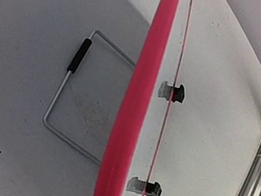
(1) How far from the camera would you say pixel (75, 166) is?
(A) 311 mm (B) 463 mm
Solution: (A)
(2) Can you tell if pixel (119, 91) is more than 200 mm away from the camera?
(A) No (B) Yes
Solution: (B)
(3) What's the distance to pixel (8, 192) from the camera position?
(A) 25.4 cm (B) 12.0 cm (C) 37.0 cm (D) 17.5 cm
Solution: (A)
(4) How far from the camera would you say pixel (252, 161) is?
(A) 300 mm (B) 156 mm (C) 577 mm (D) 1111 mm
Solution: (C)
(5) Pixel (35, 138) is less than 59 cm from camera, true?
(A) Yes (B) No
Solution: (A)
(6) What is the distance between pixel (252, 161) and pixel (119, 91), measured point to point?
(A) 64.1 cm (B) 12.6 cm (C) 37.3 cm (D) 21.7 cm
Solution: (C)
